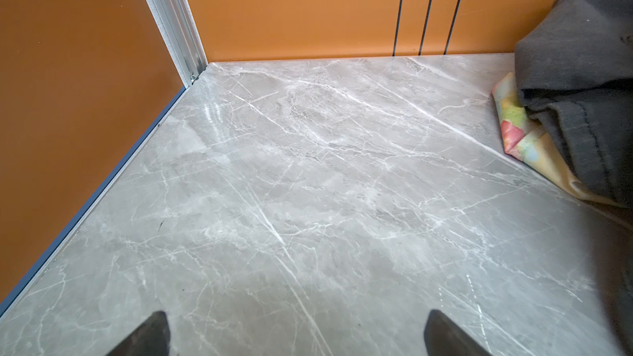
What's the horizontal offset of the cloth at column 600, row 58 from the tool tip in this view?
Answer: From here, 21.7 centimeters right.
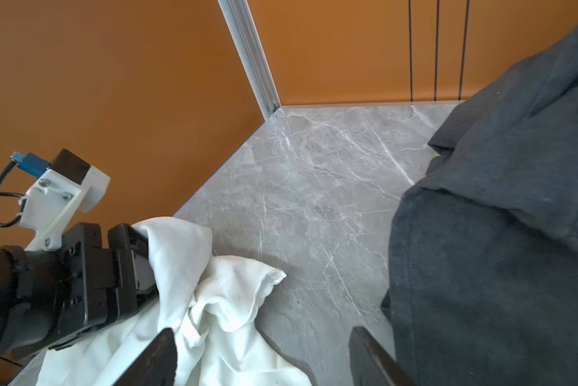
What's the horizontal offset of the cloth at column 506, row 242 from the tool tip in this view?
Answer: From here, 16.0 centimeters right.
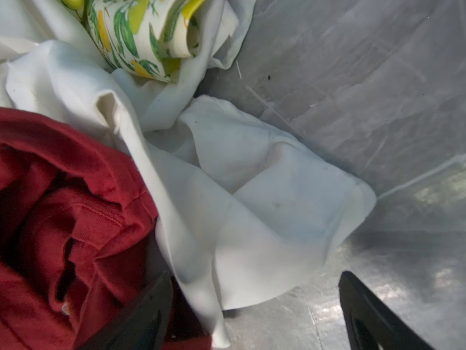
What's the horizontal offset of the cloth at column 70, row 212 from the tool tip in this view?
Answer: From here, 12.6 centimeters left.
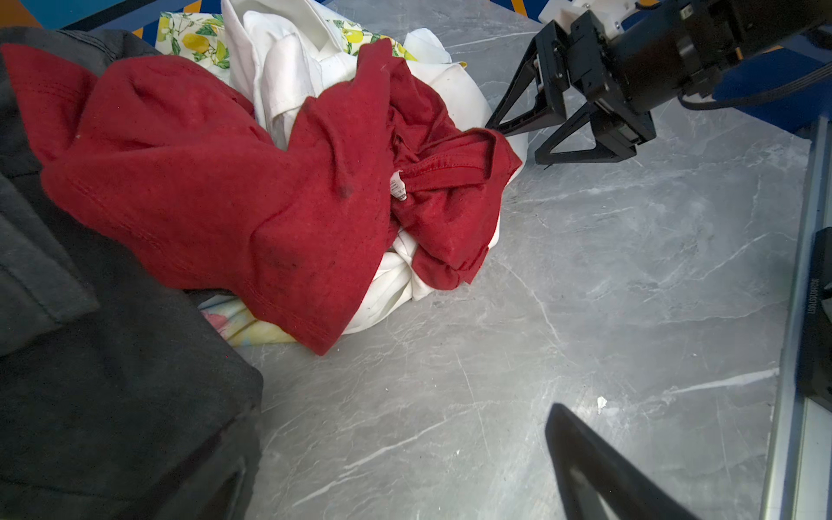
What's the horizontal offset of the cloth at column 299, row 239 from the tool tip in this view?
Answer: From here, 6.4 centimeters left.
